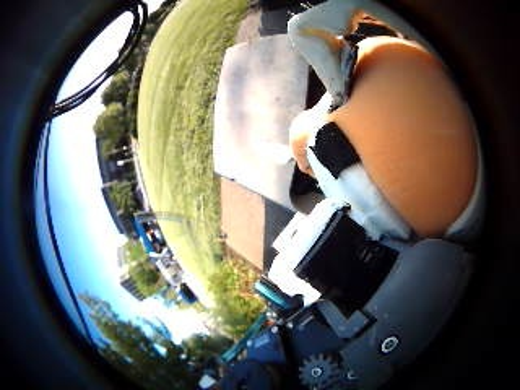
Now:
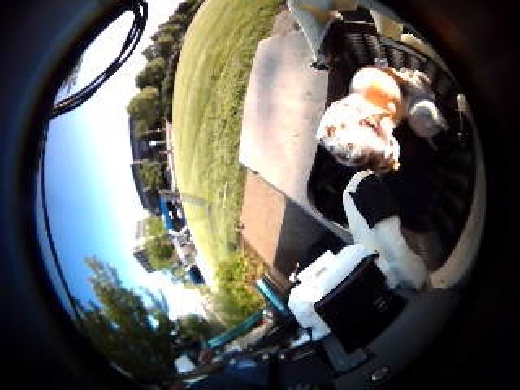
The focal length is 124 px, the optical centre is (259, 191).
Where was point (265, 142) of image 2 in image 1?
[239, 149]
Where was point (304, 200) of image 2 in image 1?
[285, 199]
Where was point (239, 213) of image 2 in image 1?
[220, 223]
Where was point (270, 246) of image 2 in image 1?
[257, 249]
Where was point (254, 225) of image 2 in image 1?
[237, 232]
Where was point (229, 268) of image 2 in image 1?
[221, 280]
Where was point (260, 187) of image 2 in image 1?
[237, 194]
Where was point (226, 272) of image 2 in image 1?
[218, 284]
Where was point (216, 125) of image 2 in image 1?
[184, 137]
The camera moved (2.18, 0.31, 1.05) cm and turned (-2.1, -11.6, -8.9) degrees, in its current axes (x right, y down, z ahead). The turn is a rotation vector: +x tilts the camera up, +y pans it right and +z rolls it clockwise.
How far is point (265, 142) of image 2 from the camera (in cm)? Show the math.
In image 1: (239, 149)
Lens distortion: small
Corrected for the turn = (239, 149) rotated by (2.1, 11.6, 8.9) degrees = (271, 144)
Disparity in x = 271 - 265 = 6 px, too small to triangulate
Estimated depth ≈ 45.3 cm
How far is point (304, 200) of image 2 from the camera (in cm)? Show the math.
In image 1: (285, 199)
Lens distortion: small
Corrected for the turn = (285, 199) rotated by (2.1, 11.6, 8.9) degrees = (311, 201)
Disparity in x = 311 - 304 = 7 px, too small to triangulate
Estimated depth ≈ 39.6 cm
